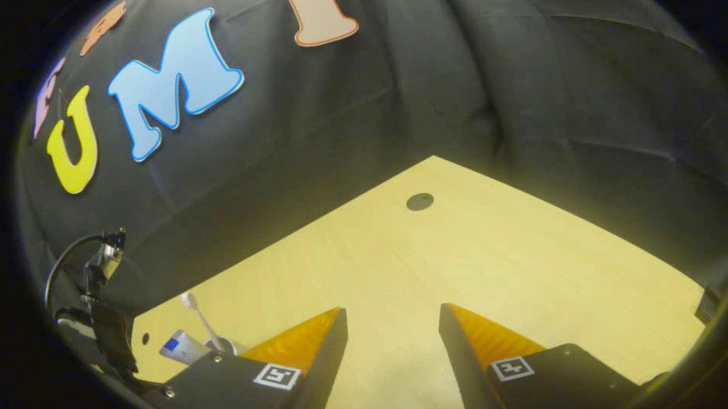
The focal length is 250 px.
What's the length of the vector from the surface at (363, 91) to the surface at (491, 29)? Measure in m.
Roughly 0.381 meters in a straight line.
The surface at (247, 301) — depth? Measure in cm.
41.3 centimeters from the camera.
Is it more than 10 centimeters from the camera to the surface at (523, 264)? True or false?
true
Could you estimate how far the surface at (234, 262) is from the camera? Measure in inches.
23.4 inches, roughly.
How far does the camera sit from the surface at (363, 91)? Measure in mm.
Approximately 557 millimeters.
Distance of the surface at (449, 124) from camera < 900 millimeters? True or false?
true
